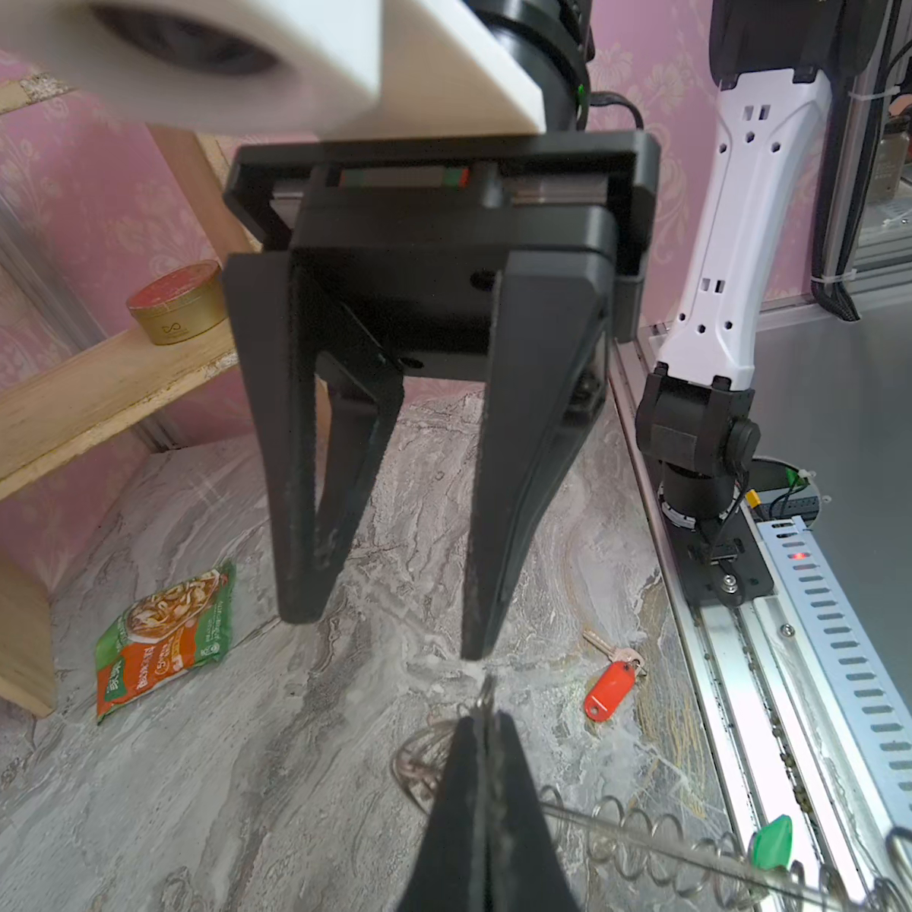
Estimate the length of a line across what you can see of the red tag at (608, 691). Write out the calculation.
True span ≈ 5.0 cm
Opposite edges: (589, 718), (630, 663)
Apparent span = √((630 - 589)² + (718 - 663)²) = 69 px
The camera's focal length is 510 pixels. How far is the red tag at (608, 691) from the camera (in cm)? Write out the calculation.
Depth = focal length × true span / apparent span = 510 × 5.0 / 69 = 37.0 cm
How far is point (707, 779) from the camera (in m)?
0.34
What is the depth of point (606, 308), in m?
0.10
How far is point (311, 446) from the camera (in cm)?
11.6
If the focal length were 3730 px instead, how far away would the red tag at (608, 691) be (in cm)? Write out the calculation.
Depth = focal length × true span / apparent span = 3730 × 5.0 / 69 = 270.3 cm
